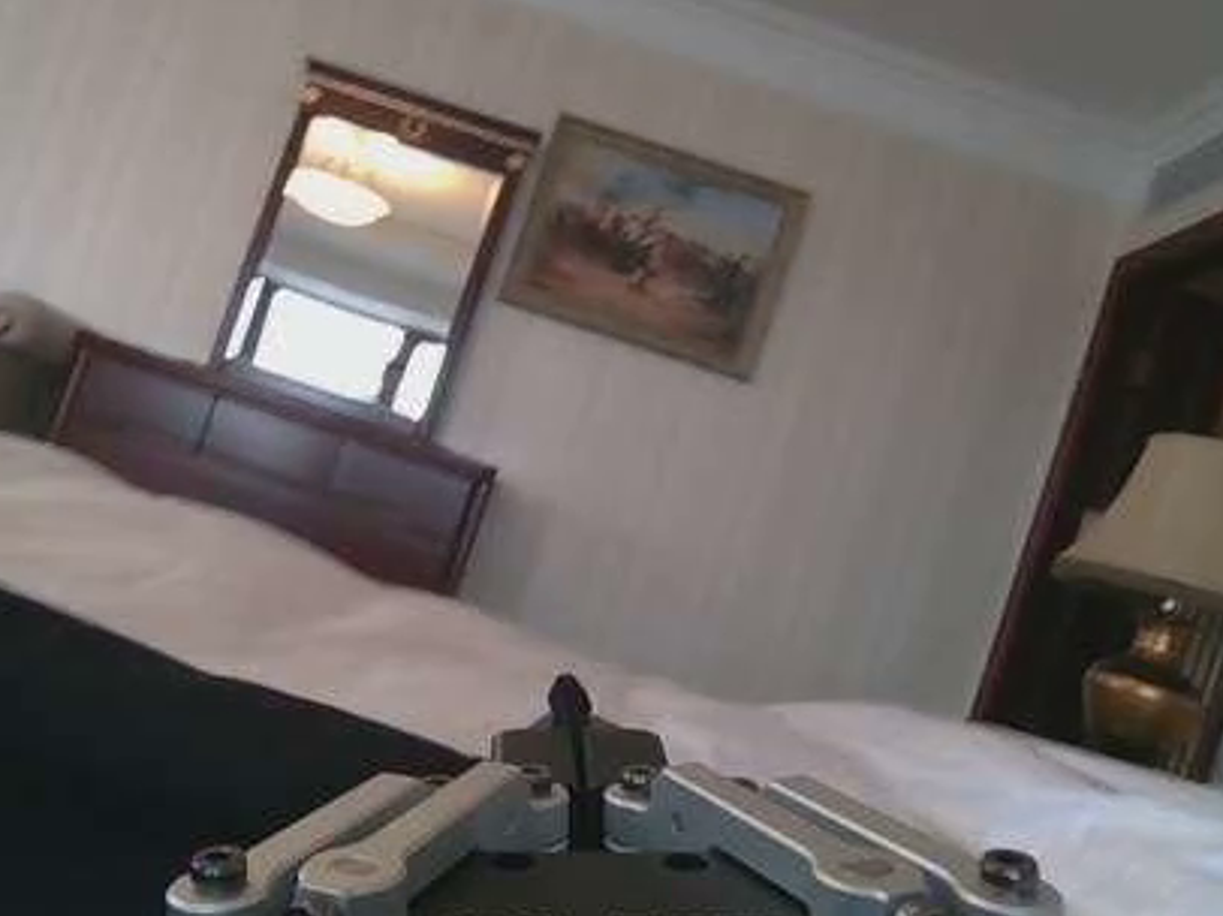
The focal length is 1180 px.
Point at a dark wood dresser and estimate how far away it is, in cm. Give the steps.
Pixel: (378, 498)
Edges: (71, 382), (475, 538)
Size in pixels = √((475 − 71)² + (538 − 382)²) = 433 px
Physical size ≈ 114.5 cm
Depth = focal length × physical size ÷ size in pixels = 1180 × 114.5 ÷ 433 = 312.0 cm
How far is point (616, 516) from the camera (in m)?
3.565
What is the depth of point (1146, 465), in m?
2.290
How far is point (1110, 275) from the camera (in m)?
3.574
